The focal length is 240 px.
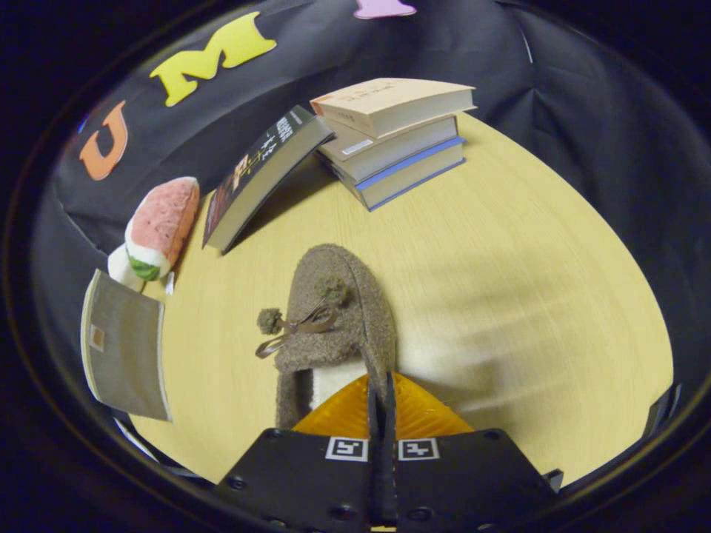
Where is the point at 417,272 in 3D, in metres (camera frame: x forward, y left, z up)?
(0.219, -0.058, -0.007)

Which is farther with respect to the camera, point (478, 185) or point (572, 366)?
point (478, 185)

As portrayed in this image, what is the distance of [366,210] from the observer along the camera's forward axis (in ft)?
0.97

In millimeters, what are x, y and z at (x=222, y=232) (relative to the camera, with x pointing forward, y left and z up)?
(324, 208, 59)

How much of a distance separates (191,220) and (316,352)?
52.1cm

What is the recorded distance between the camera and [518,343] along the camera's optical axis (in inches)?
5.78

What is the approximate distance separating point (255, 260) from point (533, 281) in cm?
33.7

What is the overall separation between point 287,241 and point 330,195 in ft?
0.34

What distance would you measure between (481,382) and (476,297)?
0.08m

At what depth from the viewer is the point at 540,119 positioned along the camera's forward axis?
16.14 inches

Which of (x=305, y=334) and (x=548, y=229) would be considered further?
(x=548, y=229)

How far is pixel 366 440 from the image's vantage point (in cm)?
6.4

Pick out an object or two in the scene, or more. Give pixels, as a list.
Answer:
- shoe (337, 326)

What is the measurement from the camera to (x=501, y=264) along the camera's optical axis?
0.19 metres

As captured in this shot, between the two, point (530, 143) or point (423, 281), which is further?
point (530, 143)

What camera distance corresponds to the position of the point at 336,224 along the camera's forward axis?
30.0 cm

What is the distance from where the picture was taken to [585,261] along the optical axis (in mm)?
152

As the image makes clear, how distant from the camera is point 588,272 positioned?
0.477 ft
